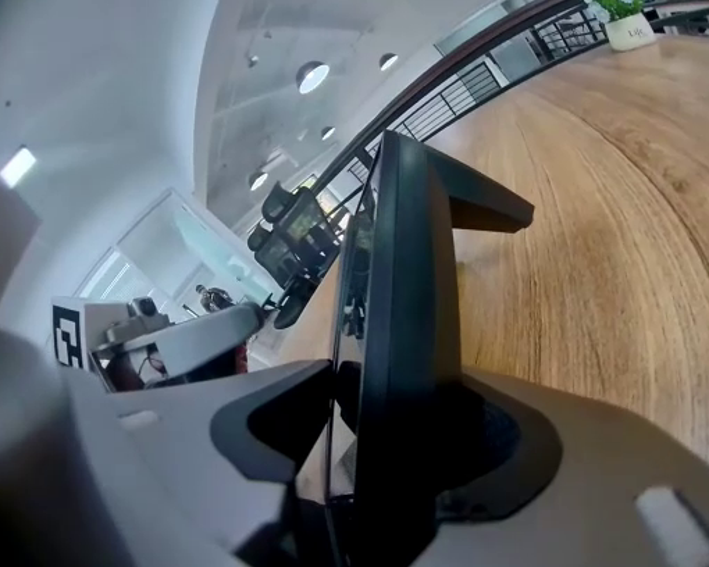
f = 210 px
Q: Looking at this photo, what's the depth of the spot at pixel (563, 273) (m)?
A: Looks like 0.101 m.
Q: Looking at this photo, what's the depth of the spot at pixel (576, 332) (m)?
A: Looks like 0.080 m.
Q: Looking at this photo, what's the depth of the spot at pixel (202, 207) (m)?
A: Looks like 2.270 m.
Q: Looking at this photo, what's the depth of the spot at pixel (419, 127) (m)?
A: Looks like 4.353 m.
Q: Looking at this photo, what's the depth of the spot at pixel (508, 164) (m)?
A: Looks like 0.212 m.
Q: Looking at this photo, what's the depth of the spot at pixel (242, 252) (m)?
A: Looks like 2.698 m.
